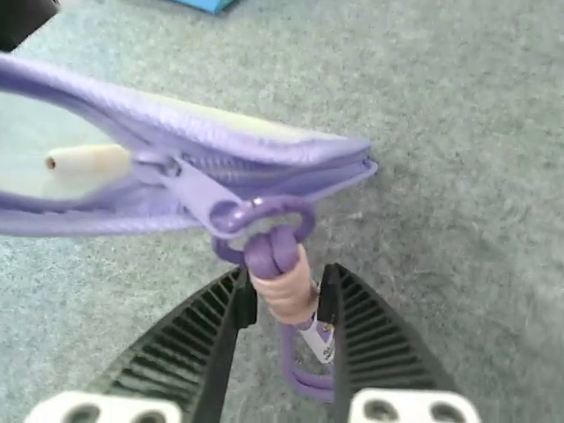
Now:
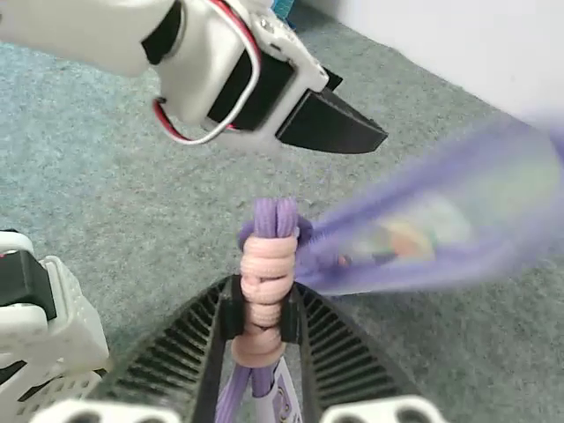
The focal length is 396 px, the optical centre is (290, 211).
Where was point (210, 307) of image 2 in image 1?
on the gripper
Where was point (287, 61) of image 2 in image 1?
moved
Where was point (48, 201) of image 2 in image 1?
[2, 327]
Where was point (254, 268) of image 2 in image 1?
moved
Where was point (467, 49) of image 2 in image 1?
out of view
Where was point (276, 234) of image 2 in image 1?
moved
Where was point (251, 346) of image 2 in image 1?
moved
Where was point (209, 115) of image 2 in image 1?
moved
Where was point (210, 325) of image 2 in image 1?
on the gripper
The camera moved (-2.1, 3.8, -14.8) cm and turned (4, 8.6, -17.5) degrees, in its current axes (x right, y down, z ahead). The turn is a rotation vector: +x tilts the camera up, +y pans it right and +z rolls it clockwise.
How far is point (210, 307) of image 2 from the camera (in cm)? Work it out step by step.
Same point in image 1: it moves with the camera, so can't triangulate
Depth by eye: about 10.9 cm
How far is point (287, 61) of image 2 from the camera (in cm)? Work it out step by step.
Same point in image 1: it moved, so can't triangulate
Depth by eye: about 14.4 cm
